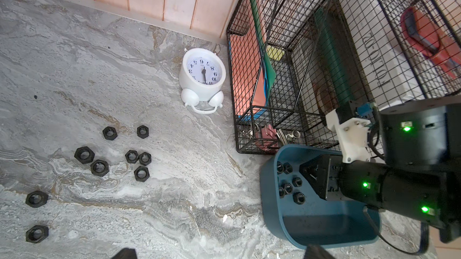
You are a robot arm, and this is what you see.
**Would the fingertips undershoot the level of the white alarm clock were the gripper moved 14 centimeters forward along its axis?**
Yes.

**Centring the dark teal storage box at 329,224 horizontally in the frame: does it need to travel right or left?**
Left.

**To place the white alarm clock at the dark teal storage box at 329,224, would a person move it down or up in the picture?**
Down.

